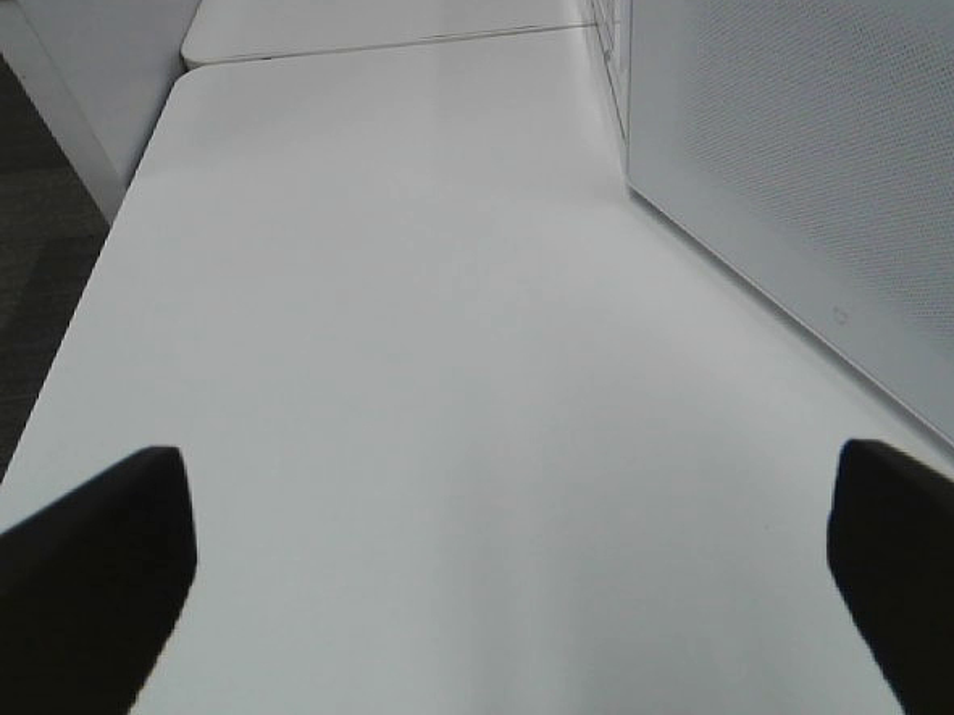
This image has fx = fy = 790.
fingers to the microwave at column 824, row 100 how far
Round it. 29 cm, roughly.
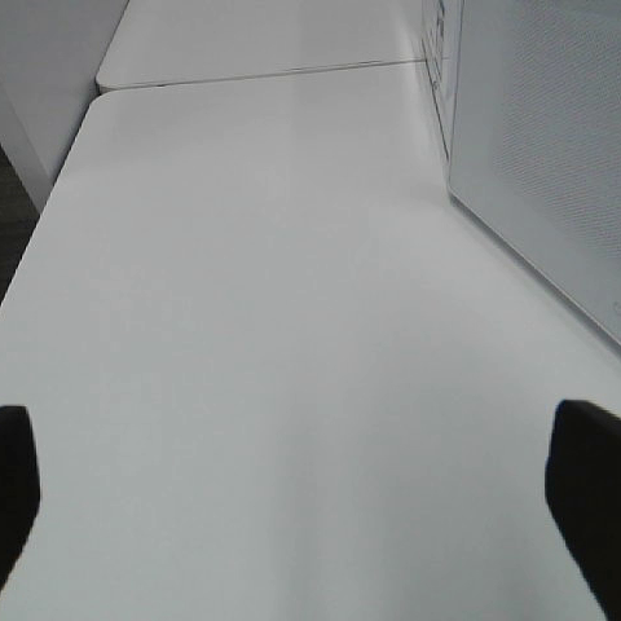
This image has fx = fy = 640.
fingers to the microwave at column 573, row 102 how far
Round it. 32 cm, roughly.
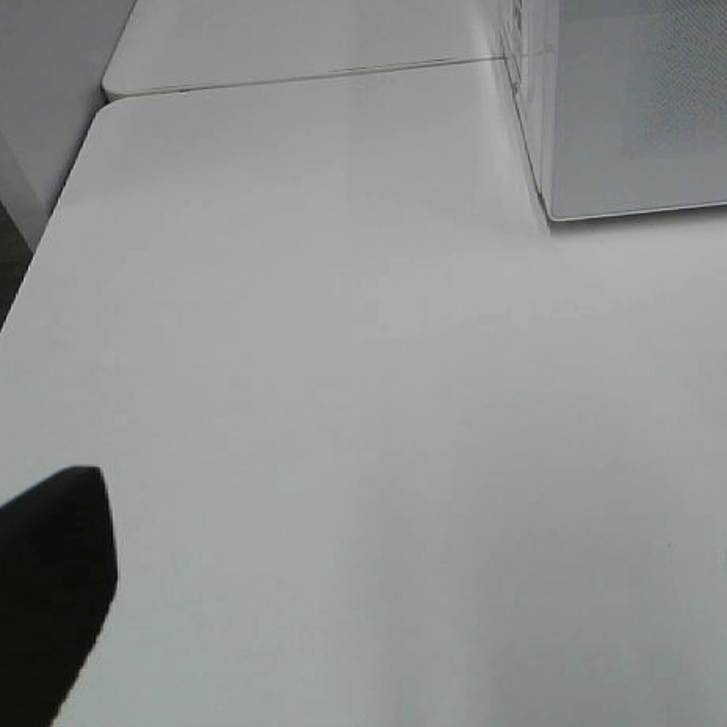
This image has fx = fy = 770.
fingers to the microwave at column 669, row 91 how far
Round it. 40 cm, roughly.
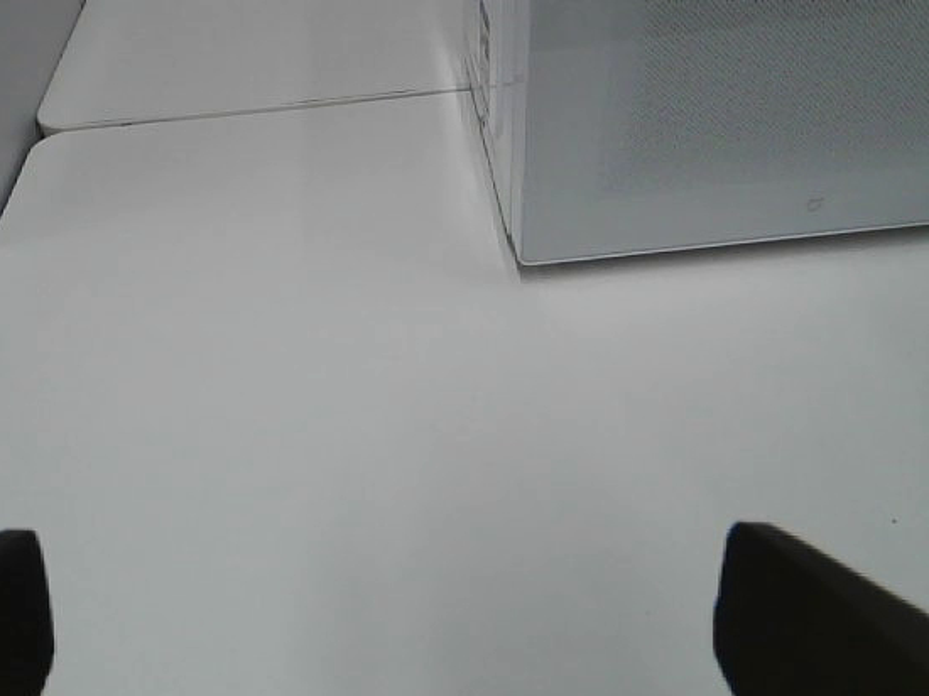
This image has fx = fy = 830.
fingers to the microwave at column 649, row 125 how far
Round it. 40 cm, roughly.
